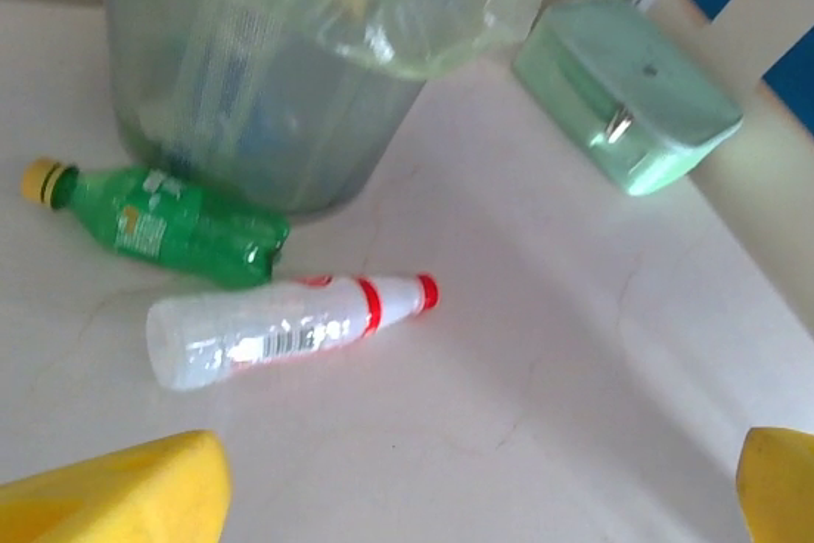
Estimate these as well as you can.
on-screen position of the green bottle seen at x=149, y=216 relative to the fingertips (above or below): Above
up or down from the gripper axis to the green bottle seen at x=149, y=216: Down
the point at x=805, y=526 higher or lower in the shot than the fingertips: Lower
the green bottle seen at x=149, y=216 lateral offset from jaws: Left 20.7 cm
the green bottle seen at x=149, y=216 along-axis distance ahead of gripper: 26.3 cm
